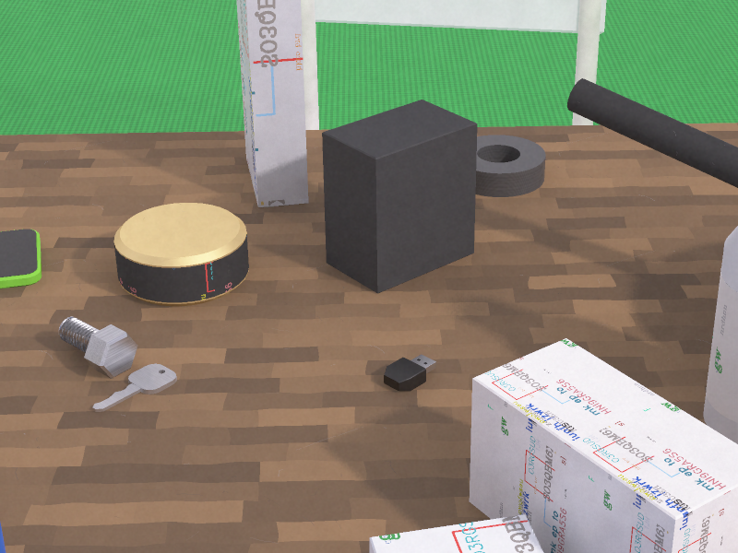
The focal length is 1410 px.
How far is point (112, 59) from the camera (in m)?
3.62
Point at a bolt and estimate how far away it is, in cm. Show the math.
Location: (101, 346)
Edges: (88, 361), (105, 327)
Size in the image = sqrt((105 - 88)^2 + (361 - 327)^2) = 38 px
Physical size: about 2.2 cm
Depth = focal length * physical size / size in the image = 1410 * 2.2 / 38 = 81.6 cm
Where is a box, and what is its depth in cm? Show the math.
Location: (399, 194)
Edges: (399, 107), (404, 282)
Size in the image = sqrt((404 - 399)^2 + (282 - 107)^2) = 175 px
Physical size: about 11.4 cm
Depth = focal length * physical size / size in the image = 1410 * 11.4 / 175 = 91.9 cm
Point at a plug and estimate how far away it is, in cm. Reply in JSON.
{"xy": [408, 372], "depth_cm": 80.3}
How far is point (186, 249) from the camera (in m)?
0.88
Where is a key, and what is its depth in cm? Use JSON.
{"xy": [141, 382], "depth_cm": 81.0}
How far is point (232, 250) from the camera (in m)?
0.89
